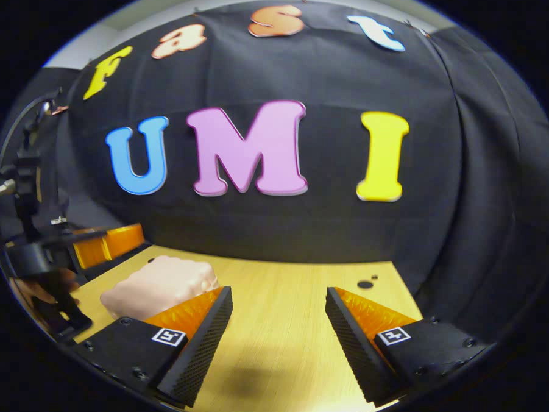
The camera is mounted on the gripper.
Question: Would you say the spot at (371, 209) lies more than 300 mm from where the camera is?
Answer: Yep.

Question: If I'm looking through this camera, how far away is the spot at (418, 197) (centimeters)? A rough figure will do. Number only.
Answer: 55

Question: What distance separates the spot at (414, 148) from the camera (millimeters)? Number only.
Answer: 498

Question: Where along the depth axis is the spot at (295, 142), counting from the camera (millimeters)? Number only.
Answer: 536

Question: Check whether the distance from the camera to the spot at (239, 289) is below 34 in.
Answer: Yep.

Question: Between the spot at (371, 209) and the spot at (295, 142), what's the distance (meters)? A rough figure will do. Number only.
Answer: 0.35

